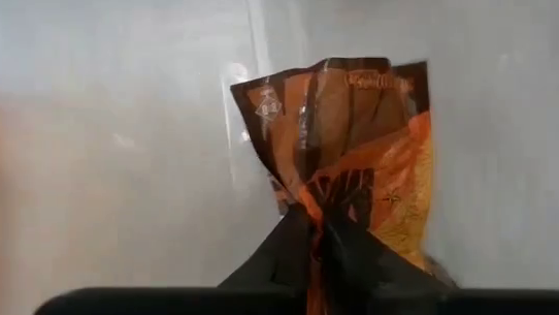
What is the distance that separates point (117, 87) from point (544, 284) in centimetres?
20.3

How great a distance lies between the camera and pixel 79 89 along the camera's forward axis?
0.149 metres

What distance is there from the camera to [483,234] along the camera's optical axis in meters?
0.140

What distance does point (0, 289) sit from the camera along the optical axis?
132 mm

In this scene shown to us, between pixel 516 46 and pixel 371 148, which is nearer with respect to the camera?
pixel 371 148

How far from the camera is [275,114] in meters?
0.110

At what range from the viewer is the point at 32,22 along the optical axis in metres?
0.155

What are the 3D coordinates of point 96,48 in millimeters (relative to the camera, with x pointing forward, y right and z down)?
(153, -83, -50)

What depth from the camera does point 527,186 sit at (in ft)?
0.474

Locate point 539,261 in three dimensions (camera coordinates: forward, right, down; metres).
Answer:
(0.138, 0.111, 0.044)

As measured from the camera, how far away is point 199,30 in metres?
0.156

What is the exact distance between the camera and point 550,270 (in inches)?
5.43

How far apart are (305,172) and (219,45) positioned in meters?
0.083

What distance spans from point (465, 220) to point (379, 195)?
0.058 meters

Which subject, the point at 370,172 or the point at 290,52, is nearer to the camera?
the point at 370,172

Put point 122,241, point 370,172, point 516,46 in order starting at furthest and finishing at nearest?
point 516,46
point 122,241
point 370,172

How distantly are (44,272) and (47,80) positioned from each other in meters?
0.083
